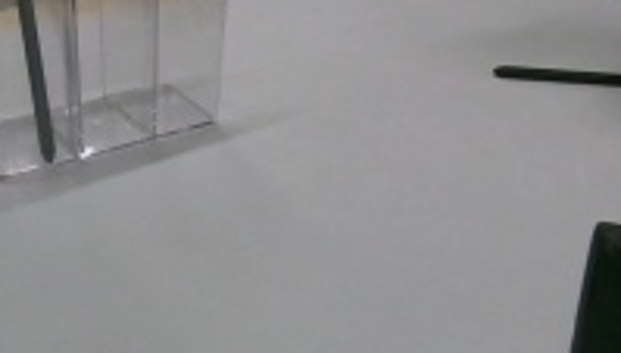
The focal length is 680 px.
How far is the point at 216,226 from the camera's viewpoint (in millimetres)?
290

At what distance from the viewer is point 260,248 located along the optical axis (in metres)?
0.28

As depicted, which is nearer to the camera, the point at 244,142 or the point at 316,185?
the point at 316,185

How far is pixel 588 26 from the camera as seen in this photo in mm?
577

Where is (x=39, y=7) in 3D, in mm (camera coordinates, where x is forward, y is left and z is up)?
(267, 111, 70)

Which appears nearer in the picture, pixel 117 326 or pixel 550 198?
pixel 117 326

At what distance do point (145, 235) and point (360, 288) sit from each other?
0.297 ft

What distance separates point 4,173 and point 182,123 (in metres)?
0.10

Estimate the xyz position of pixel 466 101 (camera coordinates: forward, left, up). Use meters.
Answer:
(0.433, -0.091, 0.045)

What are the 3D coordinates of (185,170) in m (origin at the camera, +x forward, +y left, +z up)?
(0.326, 0.062, 0.003)

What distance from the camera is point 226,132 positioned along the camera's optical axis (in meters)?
0.36

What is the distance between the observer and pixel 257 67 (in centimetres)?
44.2

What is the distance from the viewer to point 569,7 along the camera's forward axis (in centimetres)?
61.5

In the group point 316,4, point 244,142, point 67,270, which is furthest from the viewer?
point 316,4

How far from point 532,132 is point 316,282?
194 mm

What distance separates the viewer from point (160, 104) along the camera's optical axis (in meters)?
0.34

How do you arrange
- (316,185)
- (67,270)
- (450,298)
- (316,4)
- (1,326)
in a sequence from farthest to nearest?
(316,4), (316,185), (450,298), (67,270), (1,326)

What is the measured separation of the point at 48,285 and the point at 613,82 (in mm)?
387

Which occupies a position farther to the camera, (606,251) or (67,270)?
(67,270)

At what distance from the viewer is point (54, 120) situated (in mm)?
297

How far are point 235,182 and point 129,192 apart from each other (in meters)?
0.05

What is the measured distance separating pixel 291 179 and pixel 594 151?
0.17 metres

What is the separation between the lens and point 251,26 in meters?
0.50
